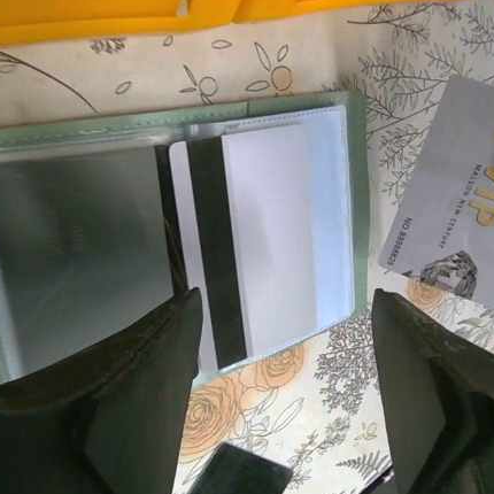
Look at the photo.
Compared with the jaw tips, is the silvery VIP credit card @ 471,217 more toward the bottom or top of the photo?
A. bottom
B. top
B
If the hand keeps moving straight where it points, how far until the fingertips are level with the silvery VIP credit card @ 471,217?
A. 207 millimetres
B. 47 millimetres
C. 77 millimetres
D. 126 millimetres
B
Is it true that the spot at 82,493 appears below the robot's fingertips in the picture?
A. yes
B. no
A
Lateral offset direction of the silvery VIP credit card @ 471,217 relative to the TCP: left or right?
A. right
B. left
A
